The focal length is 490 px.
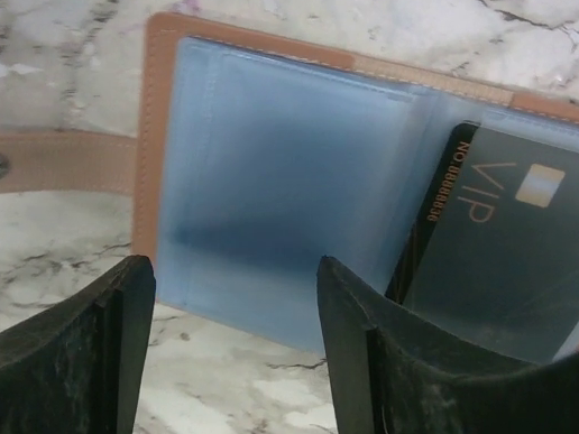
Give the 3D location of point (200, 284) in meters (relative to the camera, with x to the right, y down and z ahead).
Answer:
(-0.032, 0.024, 0.175)

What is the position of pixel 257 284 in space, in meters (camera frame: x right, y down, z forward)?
(-0.011, 0.023, 0.170)

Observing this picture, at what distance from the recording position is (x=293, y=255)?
0.527 feet

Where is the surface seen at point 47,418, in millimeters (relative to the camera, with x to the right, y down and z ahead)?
(-36, 30, 70)

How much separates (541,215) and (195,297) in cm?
11.5

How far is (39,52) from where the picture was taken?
0.145 m

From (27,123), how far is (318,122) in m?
0.099

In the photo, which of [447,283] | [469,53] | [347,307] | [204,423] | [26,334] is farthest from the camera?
[204,423]

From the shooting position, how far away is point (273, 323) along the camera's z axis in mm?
181

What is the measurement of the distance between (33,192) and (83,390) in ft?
0.365

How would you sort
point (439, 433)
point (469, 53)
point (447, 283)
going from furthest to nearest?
1. point (447, 283)
2. point (469, 53)
3. point (439, 433)

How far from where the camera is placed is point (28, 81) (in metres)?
0.150

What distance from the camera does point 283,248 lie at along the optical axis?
16.0 cm

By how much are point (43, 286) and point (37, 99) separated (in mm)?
80

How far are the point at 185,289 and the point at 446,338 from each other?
0.112m

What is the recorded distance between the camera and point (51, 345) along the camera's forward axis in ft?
0.252

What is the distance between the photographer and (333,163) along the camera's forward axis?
14.3 centimetres

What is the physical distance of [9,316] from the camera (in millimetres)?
204

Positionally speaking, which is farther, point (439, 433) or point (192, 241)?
point (192, 241)

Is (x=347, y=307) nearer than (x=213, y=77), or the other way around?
(x=347, y=307)

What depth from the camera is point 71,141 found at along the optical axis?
0.519 feet

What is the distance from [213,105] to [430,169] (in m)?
0.065

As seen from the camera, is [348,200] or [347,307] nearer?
[347,307]
